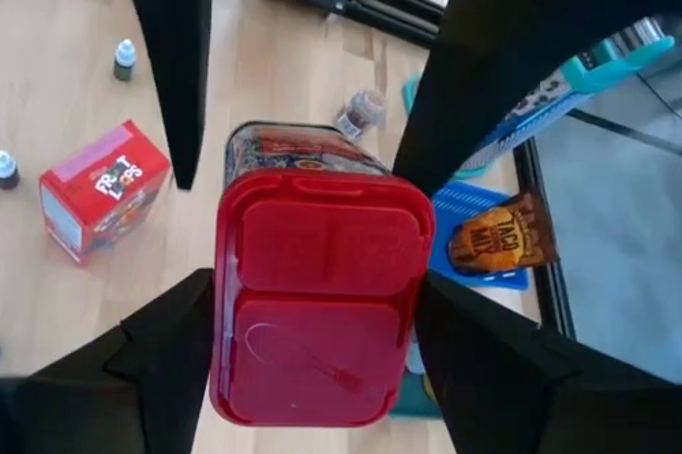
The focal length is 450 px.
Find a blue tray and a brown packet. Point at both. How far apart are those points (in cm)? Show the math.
Blue tray: pixel (461, 201), depth ≈ 52.4 cm
Brown packet: pixel (503, 239), depth ≈ 47.1 cm
Difference in the image plane ≈ 4.8 cm
Depth difference = 52.4 − 47.1 = 5.3 cm
Total distance = √(difference in the image plane² + depth difference²) = √(4.8² + 5.3²) = 7.2 cm
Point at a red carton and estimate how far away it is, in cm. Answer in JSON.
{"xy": [97, 190], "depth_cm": 27.4}
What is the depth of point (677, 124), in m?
2.758
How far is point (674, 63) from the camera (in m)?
2.761
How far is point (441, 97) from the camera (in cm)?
11.6
